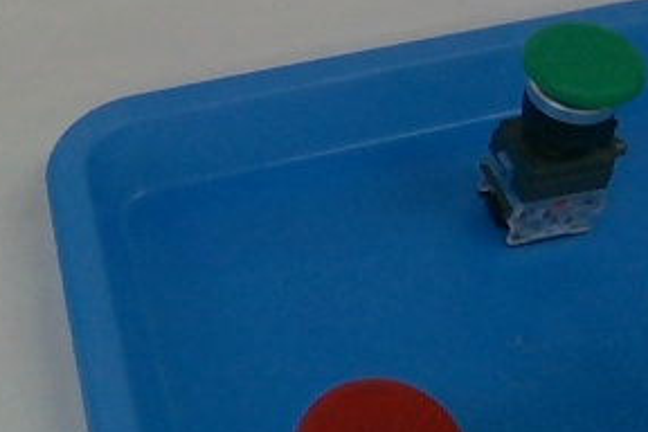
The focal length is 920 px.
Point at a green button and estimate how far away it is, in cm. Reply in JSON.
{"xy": [588, 68], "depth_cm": 28.0}
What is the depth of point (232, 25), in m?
0.42
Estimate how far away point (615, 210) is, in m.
0.34
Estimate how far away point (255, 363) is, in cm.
29.3
